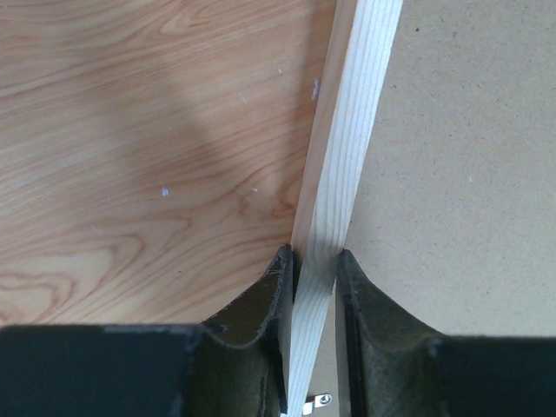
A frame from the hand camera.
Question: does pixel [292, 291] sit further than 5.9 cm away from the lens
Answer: Yes.

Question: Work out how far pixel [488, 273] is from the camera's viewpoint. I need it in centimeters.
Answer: 18.2 cm.

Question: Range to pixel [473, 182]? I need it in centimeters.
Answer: 15.8 cm.

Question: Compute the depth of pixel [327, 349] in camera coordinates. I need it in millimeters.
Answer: 180 mm.

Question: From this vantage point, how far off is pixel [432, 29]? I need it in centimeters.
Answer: 12.9 cm.

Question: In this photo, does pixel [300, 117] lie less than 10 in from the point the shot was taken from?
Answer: Yes.

